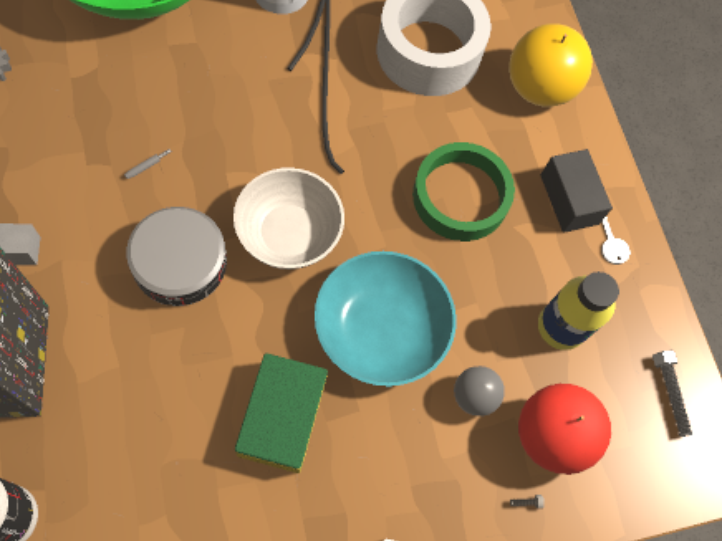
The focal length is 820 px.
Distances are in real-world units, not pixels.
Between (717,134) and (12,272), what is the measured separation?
1545 mm

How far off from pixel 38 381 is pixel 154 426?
0.338ft

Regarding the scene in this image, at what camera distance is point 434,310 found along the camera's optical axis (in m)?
0.733

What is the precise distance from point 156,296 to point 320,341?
5.87 inches

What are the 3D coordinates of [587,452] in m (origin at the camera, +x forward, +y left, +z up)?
(0.648, -0.179, -0.145)

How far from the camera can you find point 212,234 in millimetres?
718

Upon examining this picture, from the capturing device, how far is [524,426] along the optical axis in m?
0.670

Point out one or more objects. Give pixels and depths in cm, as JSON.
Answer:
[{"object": "bottle", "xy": [578, 310], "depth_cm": 67.5}]

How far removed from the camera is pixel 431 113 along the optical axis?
82.6cm

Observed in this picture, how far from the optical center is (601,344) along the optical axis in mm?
749

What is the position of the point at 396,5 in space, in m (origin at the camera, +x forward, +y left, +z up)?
(0.812, -0.035, 0.261)

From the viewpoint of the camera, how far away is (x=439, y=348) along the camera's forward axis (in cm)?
71.2

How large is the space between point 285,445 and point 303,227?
21.0 cm

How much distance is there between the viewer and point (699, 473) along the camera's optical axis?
712 millimetres

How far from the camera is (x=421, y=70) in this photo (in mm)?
796
